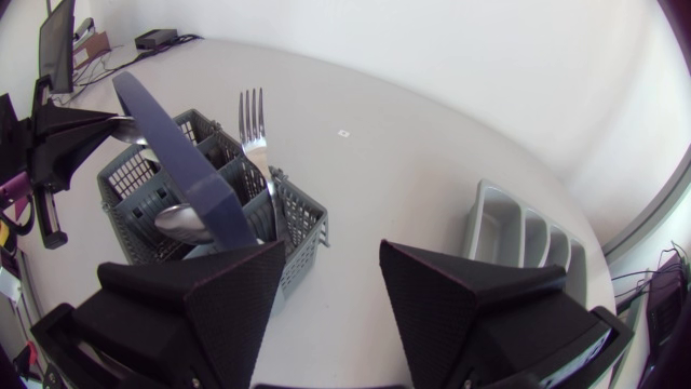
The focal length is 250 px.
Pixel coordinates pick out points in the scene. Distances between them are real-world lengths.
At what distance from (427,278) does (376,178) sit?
0.313 m

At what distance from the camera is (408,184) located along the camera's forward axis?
378mm

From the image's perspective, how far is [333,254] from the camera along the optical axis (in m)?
0.290

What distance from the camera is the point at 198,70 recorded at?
56.0 centimetres

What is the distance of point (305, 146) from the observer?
1.328ft

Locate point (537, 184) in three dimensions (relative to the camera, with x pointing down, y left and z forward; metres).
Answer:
(0.005, -0.473, 0.434)

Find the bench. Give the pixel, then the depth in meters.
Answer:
(411, 141), 0.451 meters

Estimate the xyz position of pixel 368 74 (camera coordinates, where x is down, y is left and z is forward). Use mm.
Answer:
(-294, -90, 619)

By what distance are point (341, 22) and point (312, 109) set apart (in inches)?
11.34

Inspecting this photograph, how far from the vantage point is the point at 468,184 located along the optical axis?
39.7 centimetres

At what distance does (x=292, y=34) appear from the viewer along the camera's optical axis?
2.044 ft

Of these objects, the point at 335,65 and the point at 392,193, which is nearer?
the point at 392,193

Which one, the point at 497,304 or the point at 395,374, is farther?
the point at 395,374

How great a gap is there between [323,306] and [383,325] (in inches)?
2.85

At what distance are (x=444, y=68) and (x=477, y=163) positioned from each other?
25.6 cm

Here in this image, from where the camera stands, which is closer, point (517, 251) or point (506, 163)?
point (517, 251)

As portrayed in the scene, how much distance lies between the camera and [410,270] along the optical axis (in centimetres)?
8.1

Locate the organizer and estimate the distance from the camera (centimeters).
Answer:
(518, 233), 27.4 centimeters

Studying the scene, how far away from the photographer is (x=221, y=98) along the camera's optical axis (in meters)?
0.474
